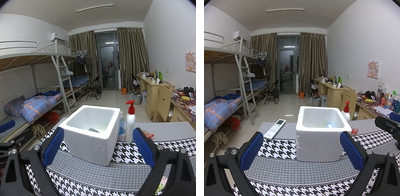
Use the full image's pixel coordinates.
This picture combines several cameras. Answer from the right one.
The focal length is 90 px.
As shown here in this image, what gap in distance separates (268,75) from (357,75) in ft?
10.130

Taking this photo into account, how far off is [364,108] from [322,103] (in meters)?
1.836

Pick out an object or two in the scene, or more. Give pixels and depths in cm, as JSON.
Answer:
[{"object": "houndstooth-patterned cloth", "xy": [276, 152], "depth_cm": 33.5}, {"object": "white remote control", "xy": [275, 128], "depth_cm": 46.9}]

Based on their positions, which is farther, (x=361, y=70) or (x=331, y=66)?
(x=331, y=66)

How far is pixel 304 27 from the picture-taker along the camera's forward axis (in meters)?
3.184

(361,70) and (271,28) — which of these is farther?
(271,28)

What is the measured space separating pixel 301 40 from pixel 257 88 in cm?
257.9

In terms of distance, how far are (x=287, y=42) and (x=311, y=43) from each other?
3.237 ft

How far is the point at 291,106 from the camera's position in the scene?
2836 mm

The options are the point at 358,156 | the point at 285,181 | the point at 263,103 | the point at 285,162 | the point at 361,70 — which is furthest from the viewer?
the point at 263,103

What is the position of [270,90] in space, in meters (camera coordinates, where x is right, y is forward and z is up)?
(-1.100, 3.064, 0.262)

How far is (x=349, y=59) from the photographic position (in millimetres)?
2011

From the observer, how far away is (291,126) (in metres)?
0.534

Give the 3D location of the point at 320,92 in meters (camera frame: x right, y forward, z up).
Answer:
(0.576, 2.912, 0.168)

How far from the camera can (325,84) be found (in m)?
2.383

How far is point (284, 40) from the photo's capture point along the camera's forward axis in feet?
11.299

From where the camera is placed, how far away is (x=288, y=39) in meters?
3.458

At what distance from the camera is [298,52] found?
3.648 metres
